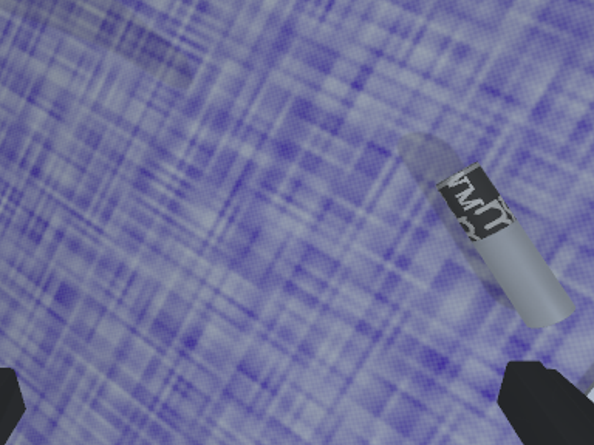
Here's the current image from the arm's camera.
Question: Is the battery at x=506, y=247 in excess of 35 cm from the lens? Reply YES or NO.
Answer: NO.

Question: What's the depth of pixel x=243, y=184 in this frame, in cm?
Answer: 20.5 cm.

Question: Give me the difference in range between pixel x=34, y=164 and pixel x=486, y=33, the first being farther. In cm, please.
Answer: 4.4 cm.

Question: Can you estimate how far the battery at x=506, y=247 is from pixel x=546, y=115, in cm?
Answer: 5.9 cm.

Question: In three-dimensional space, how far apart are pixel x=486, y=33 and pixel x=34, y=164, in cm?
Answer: 23.2 cm.

